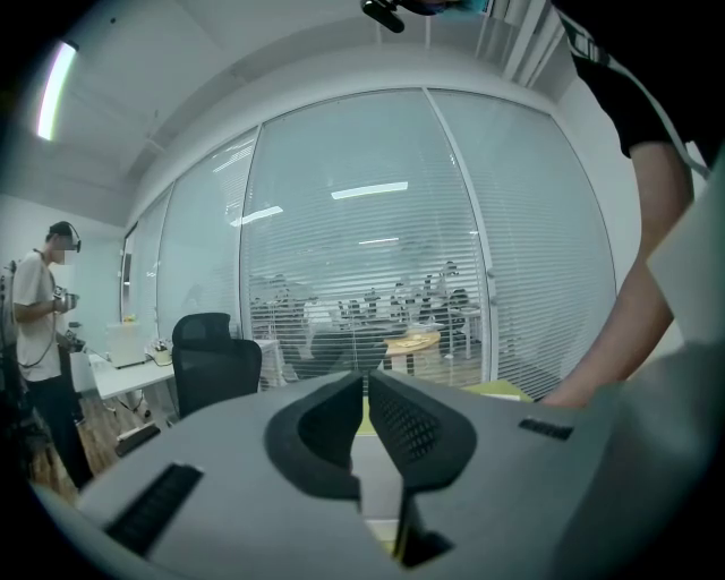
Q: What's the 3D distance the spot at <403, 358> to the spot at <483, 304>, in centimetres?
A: 37.2
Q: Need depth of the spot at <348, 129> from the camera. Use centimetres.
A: 69.1
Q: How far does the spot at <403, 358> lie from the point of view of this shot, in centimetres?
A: 62.1
